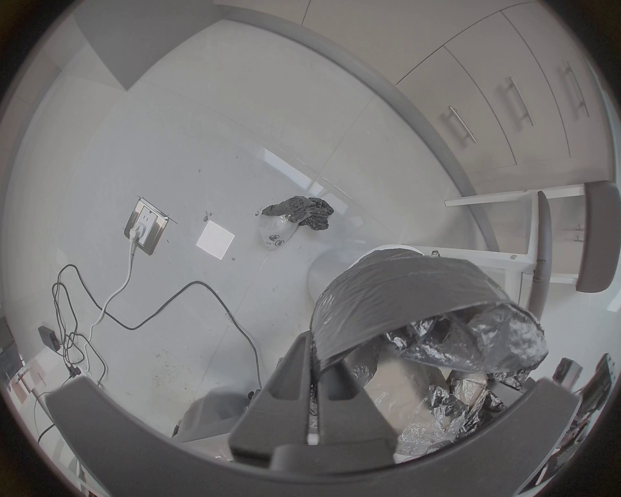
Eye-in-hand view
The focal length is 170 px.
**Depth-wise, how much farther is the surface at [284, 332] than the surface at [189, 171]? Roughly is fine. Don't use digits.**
Eleven centimetres

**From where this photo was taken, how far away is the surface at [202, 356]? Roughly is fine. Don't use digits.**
Forty centimetres

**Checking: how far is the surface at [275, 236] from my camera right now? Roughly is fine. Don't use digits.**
Thirty-seven centimetres

